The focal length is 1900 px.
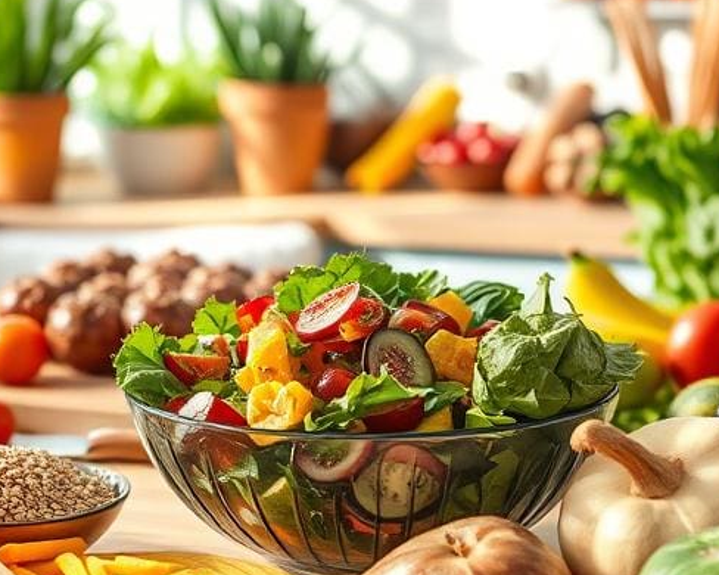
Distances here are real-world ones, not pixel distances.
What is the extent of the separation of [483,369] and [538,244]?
2.50 m

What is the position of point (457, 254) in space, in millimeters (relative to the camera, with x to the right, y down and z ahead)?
(200, -68, 3907)

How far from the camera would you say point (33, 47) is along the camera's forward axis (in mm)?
4495

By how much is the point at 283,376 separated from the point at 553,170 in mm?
2966

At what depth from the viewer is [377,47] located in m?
4.73

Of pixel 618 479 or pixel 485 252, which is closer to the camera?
pixel 618 479

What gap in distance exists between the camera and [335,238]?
4.15m

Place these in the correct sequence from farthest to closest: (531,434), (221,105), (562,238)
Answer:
(221,105), (562,238), (531,434)

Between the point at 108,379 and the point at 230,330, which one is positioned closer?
the point at 230,330

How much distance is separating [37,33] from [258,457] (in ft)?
12.5

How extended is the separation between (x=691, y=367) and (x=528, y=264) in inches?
70.5

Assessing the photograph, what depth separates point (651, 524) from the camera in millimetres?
1279

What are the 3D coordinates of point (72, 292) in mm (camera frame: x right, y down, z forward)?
(-357, 7, 2360)

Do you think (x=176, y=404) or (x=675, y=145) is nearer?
(x=176, y=404)

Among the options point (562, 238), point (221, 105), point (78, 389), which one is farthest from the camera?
point (221, 105)

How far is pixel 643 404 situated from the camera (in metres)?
2.01

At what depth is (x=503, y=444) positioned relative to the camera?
1.30 meters

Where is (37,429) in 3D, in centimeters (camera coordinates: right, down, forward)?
(-37, 16, 217)

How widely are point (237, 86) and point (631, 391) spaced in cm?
250

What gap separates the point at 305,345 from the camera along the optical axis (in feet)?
4.39

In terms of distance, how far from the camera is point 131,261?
2.45 m

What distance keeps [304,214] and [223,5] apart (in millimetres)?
784

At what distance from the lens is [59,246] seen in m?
3.98
